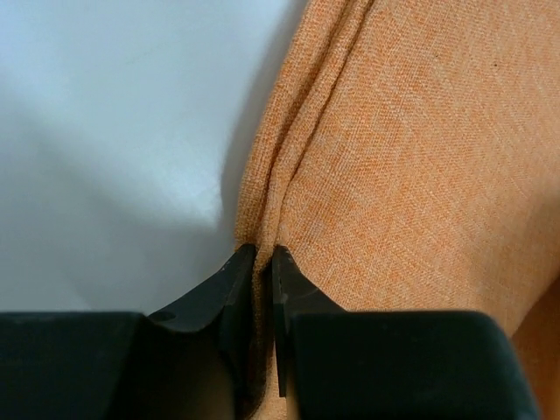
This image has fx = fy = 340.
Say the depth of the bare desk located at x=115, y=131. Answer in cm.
The camera is 12cm from the bare desk located at x=115, y=131.

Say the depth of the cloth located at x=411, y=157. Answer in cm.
The camera is 17cm from the cloth located at x=411, y=157.

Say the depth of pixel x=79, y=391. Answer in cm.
The camera is 3cm from pixel x=79, y=391.

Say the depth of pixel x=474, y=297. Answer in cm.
The camera is 21cm from pixel x=474, y=297.

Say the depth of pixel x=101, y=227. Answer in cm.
The camera is 12cm from pixel x=101, y=227.

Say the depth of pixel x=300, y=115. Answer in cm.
The camera is 14cm from pixel x=300, y=115.

